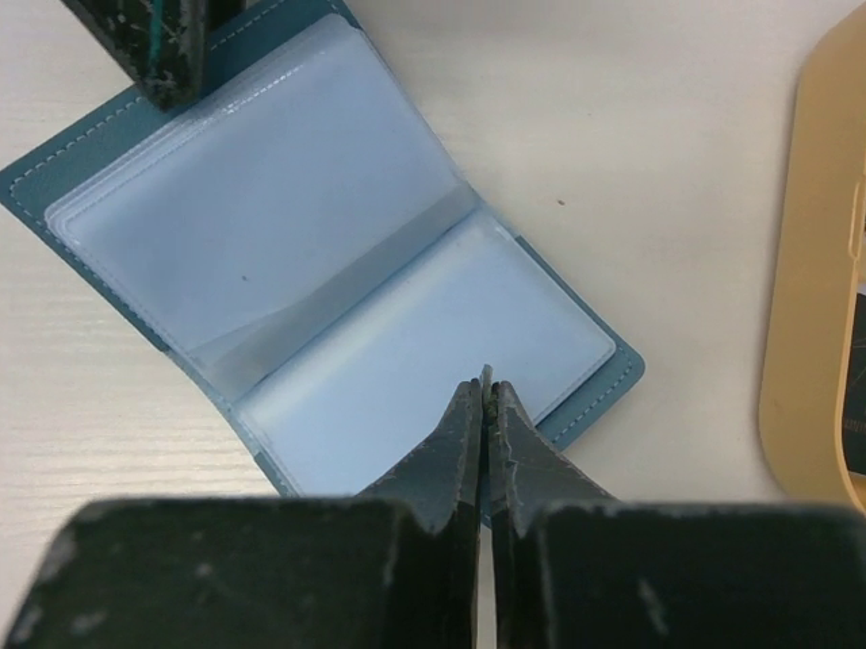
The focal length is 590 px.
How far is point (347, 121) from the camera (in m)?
0.166
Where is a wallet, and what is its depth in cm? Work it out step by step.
Location: (269, 217)
Endpoints: (196, 381), (454, 165)
Span in pixels = sqrt((454 - 196)^2 + (381 - 165)^2) = 336 px
True span: about 9.7 cm
Depth = focal length * true span / span in pixels = 590 * 9.7 / 336 = 17.0 cm
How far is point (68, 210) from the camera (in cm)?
14.6
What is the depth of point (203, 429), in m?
0.174
